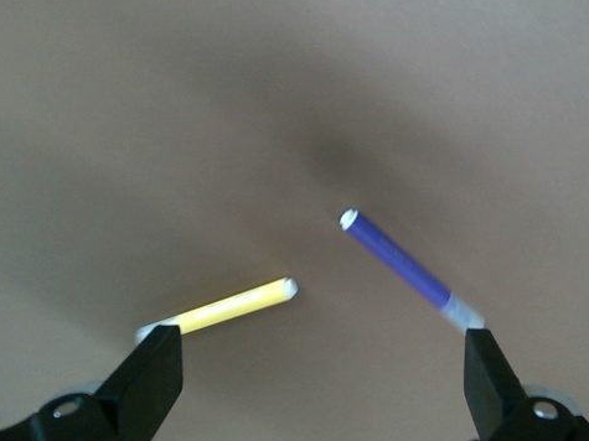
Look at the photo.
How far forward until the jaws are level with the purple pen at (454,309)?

0.185 meters

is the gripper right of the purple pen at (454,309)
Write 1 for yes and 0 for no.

0

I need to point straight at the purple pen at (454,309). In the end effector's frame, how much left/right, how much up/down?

right by 0.084 meters; down by 0.067 meters

